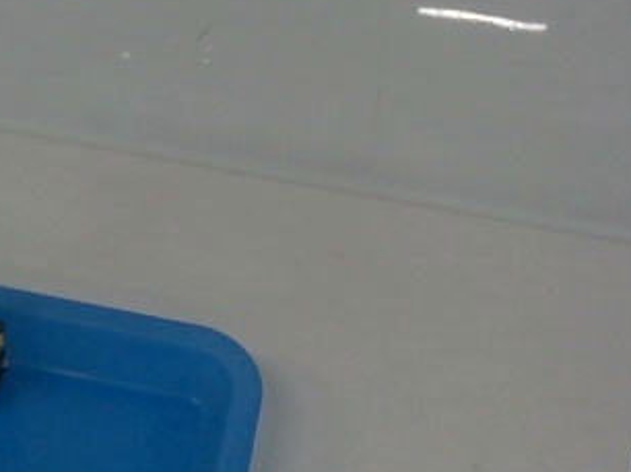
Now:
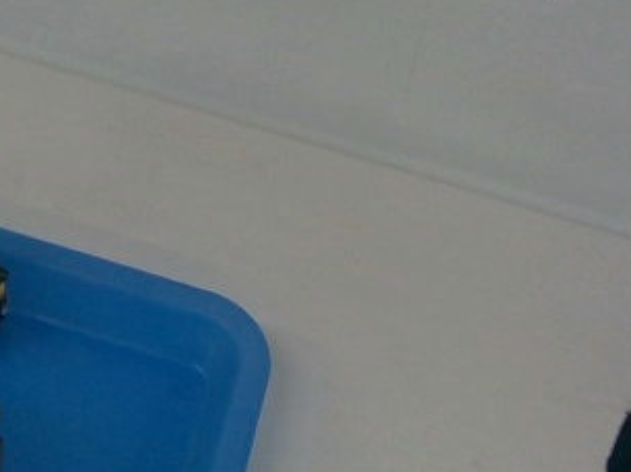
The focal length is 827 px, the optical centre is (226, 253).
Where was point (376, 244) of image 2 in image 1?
[360, 269]
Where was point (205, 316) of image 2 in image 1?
[196, 348]
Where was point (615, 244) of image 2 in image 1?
[594, 246]
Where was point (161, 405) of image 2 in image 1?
[162, 438]
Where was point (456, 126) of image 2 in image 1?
[427, 151]
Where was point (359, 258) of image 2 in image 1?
[345, 284]
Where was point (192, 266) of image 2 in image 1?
[184, 306]
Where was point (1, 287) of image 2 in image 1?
out of view
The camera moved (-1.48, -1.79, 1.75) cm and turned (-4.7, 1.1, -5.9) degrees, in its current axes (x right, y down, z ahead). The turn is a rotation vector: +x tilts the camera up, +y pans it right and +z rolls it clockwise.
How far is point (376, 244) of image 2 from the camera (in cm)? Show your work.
Same point in image 1: (360, 269)
Lens distortion: small
Without the rotation = (360, 269) rotated by (4.7, -1.1, 5.9) degrees = (345, 214)
Parallax in x = 345 - 376 = -31 px
Pixels from centre = 345 - 226 = 119 px
Depth = (focal length · move right - pixels from centre · move ahead) / parallax = (827 · (-1.48) - 119 · 1.75) / (-31) = (-1223.96 - 208.25) / (-31) = -1432.21 / (-31) = 46.2 cm
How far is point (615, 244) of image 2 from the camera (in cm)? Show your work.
Same point in image 1: (594, 246)
Lens distortion: small
Without the rotation = (594, 246) rotated by (4.7, -1.1, 5.9) degrees = (578, 215)
Parallax in x = 578 - 615 = -37 px
Pixels from centre = 578 - 226 = 352 px
Depth = (focal length · move right - pixels from centre · move ahead) / parallax = (827 · (-1.48) - 352 · 1.75) / (-37) = (-1223.96 - 616) / (-37) = -1839.96 / (-37) = 49.7 cm
